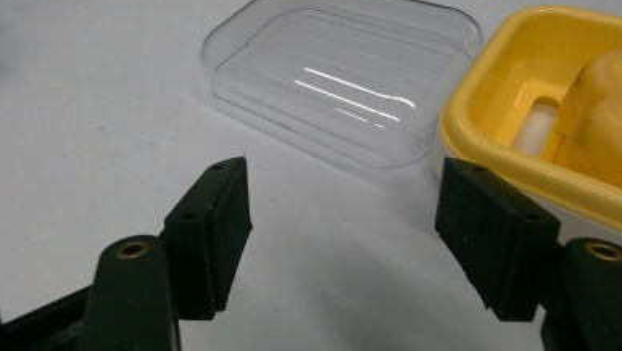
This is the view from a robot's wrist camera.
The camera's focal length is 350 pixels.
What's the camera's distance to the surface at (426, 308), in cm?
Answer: 11.7 cm
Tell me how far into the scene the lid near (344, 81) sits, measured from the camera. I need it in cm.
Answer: 18.6 cm
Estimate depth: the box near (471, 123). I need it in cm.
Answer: 11.4 cm
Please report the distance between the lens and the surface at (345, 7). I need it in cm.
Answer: 22.6 cm
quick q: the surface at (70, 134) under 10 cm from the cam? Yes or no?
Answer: No
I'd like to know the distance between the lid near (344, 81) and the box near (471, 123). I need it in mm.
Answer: 87 mm
